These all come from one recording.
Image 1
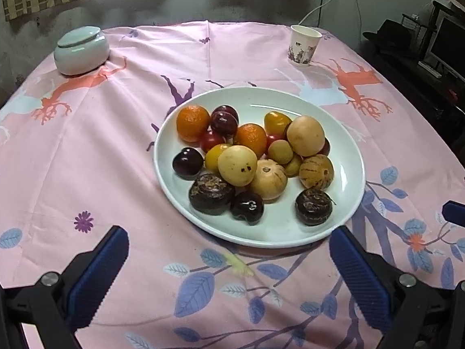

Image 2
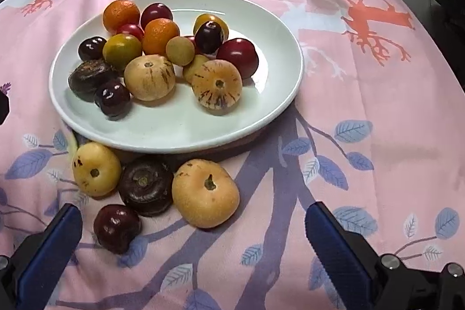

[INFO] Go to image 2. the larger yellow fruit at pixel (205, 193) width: 4.1 centimeters
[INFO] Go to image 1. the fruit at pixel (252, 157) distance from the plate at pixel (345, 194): 12.7 centimeters
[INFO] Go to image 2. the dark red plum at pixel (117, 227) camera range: 16.0 centimeters
